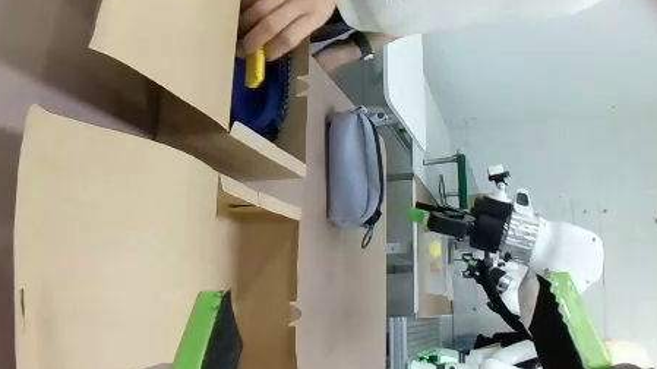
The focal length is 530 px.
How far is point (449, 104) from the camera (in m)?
3.91
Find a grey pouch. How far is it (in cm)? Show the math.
Location: (356, 164)
Opposite edges: (355, 109), (355, 227)
Apparent size = 227 - 109 = 118 px
Physical size: about 21.9 cm
Depth = focal length * physical size / apparent size = 530 * 21.9 / 118 = 98.4 cm
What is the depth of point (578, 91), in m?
3.65
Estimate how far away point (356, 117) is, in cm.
98.1
